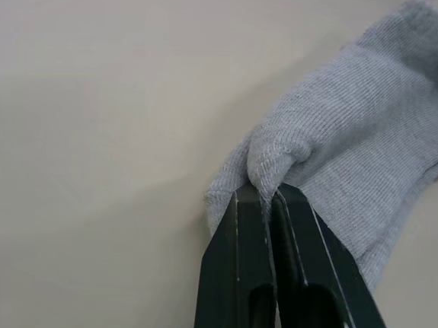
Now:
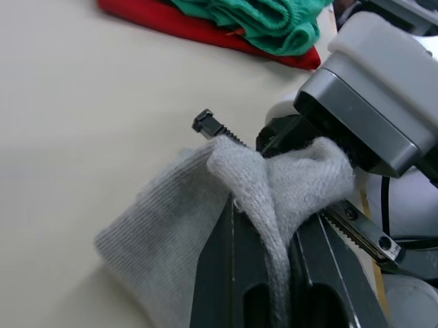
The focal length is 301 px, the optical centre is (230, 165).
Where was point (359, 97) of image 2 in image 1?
out of view
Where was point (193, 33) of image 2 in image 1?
out of view
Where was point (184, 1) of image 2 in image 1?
out of view
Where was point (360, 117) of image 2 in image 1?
out of view
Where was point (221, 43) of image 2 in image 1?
out of view
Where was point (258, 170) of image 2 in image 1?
moved
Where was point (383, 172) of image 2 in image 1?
moved
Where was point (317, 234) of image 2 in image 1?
on the gripper
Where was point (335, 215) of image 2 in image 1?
on the gripper
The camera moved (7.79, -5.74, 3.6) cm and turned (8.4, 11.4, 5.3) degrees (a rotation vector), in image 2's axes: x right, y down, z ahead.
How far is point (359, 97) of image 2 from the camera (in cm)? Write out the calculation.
Match in image 1: out of view, so can't triangulate
Depth by eye ≈ 8.8 cm
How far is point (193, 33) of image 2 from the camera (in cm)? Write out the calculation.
Match in image 1: out of view, so can't triangulate
Depth by eye ≈ 27.4 cm
